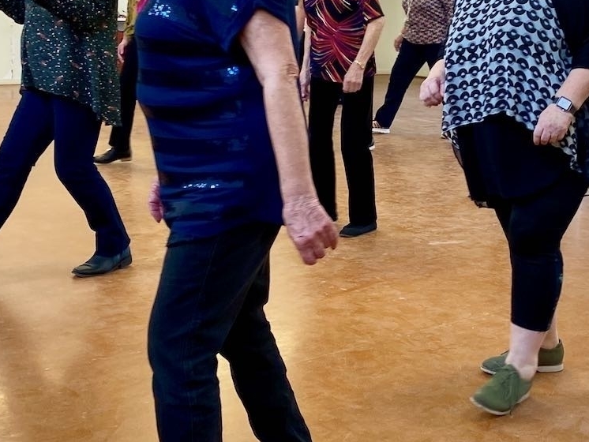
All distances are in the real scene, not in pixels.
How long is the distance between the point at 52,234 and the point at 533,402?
8.53 feet

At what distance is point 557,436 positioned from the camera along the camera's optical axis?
93.6 inches

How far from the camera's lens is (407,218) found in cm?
482

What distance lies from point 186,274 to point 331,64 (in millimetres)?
2707

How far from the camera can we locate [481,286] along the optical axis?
3626 mm

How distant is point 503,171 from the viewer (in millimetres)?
2352

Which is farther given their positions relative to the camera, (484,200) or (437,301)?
(437,301)

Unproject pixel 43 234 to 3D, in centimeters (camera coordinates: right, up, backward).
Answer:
(-111, -5, -451)

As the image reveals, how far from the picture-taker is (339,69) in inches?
167

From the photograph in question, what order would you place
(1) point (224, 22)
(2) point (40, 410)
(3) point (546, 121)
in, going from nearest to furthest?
(1) point (224, 22), (3) point (546, 121), (2) point (40, 410)

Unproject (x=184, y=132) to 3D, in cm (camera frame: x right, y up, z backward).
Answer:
(-18, 15, -166)

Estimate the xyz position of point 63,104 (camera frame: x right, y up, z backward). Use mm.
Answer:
(-804, 419, -3506)

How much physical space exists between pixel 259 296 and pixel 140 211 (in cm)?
316

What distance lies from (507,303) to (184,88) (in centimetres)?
208

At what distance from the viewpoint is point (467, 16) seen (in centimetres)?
236

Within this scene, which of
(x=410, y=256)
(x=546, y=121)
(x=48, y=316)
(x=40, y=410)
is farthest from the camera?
(x=410, y=256)

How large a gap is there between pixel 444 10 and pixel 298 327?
14.5 feet

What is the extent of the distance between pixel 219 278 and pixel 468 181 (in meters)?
0.97

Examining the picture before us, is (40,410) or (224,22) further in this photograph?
(40,410)

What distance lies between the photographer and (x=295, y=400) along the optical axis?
2.24m

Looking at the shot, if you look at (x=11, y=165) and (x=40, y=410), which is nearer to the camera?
(x=40, y=410)

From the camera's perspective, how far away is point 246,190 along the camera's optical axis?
1.64 metres

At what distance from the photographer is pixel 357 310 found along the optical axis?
336cm
